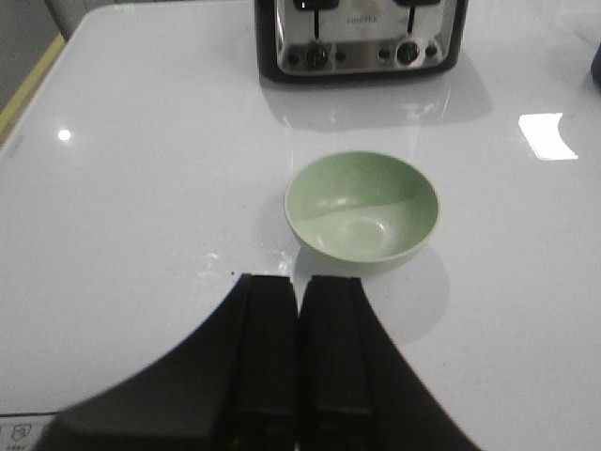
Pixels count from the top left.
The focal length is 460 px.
Could you check which is nearer to the camera, the spot at <569, 202> or the spot at <319, 152>? The spot at <569, 202>
Which object, the spot at <243, 342> or the spot at <39, 421>, has more distance to the camera? The spot at <39, 421>
What distance separates the spot at <208, 197> from the camera? I need it in cm. 48.9 centimetres
what depth is the spot at <402, 333> at
I need it in cm. 37.6 centimetres
Distance of the spot at <89, 369> from the lens? I need it in cm. 36.5 centimetres
need distance the spot at <39, 421> to the spot at <319, 152>
I need it in cm. 36.1 centimetres
Distance, the spot at <569, 202> to the spot at <402, 333>? I need it in cm. 23.0 centimetres
